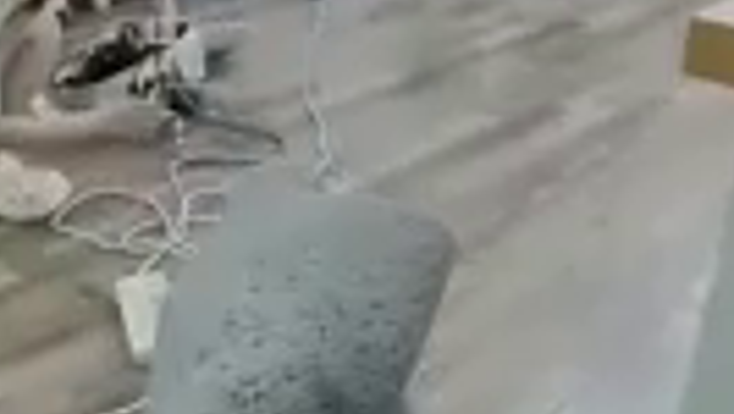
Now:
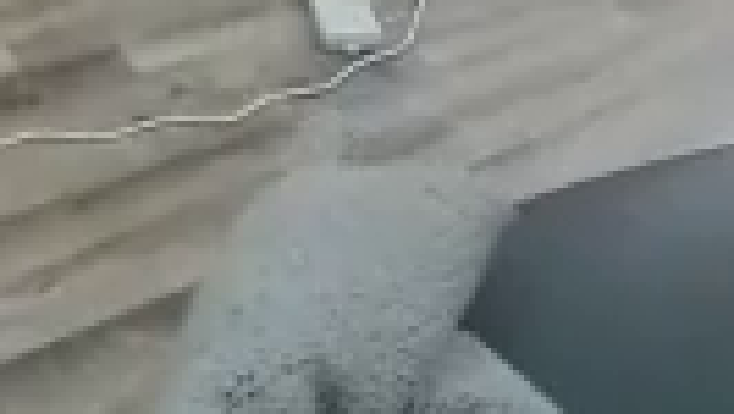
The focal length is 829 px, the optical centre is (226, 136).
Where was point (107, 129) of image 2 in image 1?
out of view
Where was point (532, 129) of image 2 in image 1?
out of view
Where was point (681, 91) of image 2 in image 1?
[503, 343]
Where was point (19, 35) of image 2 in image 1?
out of view
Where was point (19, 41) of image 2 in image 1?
out of view
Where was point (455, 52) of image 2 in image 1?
hidden
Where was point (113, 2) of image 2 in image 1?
out of view
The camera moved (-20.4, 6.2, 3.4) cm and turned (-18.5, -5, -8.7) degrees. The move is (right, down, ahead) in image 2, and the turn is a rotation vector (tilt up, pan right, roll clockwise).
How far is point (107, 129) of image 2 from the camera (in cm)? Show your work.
Match in image 1: out of view, so can't triangulate
Depth ≈ 115.2 cm
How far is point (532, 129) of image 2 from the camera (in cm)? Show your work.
Match in image 1: out of view, so can't triangulate
Depth ≈ 116.5 cm
